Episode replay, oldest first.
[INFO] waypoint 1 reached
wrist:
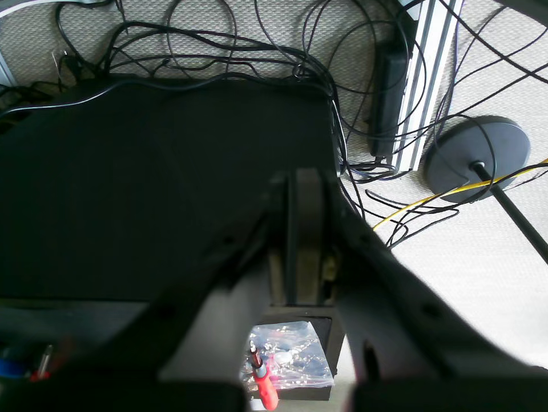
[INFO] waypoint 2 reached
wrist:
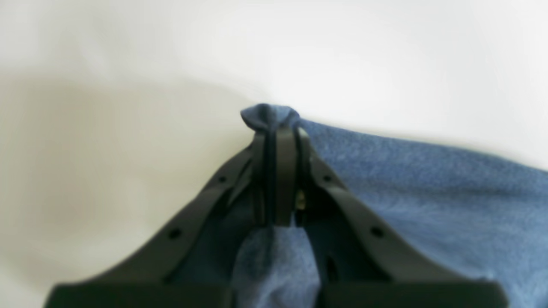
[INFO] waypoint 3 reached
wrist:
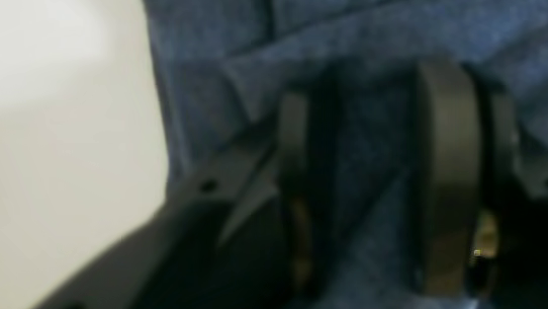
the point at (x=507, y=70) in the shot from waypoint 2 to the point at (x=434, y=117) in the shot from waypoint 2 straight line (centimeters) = 8.3
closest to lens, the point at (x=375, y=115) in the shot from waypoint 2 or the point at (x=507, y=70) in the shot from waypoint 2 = point at (x=375, y=115) in the shot from waypoint 2
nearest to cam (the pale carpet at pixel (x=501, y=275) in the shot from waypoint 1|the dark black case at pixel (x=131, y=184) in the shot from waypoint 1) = dark black case
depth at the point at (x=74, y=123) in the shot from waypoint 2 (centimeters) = 11.8
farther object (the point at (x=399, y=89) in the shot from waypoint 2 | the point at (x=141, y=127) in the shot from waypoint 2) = point at (x=399, y=89) in the shot from waypoint 2
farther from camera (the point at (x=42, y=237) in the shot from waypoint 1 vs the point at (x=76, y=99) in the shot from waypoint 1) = point at (x=76, y=99) in the shot from waypoint 1
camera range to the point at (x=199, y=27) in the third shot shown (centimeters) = 11.2
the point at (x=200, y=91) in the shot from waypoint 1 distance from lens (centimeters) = 57.2
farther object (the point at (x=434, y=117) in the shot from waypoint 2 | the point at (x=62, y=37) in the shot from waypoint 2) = point at (x=434, y=117) in the shot from waypoint 2
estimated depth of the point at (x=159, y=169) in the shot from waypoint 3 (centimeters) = 13.7
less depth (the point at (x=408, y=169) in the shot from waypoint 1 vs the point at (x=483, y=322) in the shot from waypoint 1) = point at (x=408, y=169) in the shot from waypoint 1
